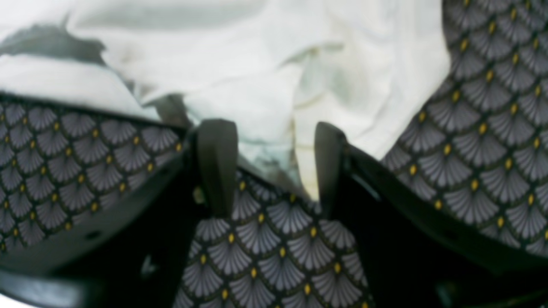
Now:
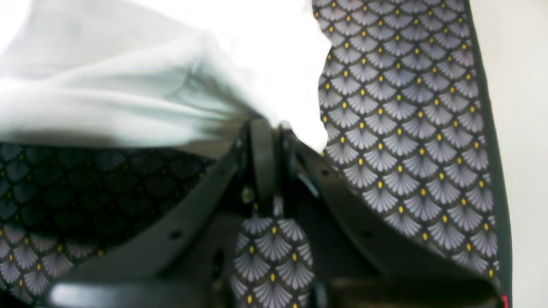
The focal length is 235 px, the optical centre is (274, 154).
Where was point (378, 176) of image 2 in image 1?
[530, 188]
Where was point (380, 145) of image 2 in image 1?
[539, 142]
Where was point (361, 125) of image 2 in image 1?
[513, 108]
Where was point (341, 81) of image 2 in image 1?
[487, 35]
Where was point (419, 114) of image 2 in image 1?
out of view
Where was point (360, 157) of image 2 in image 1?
[506, 158]
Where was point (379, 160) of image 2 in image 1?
[535, 164]
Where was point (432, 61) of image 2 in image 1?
out of view
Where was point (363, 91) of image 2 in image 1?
[521, 54]
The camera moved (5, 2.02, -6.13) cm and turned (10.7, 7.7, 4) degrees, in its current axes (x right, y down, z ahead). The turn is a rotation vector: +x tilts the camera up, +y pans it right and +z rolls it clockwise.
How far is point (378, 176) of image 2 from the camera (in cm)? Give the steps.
Same point in image 1: (530, 188)
Lens distortion: too large to triangulate
Depth by eye ≈ 23.2 cm
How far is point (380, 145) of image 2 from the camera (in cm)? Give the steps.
Same point in image 1: (539, 142)
Lens distortion: too large to triangulate
Depth by eye ≈ 24.1 cm
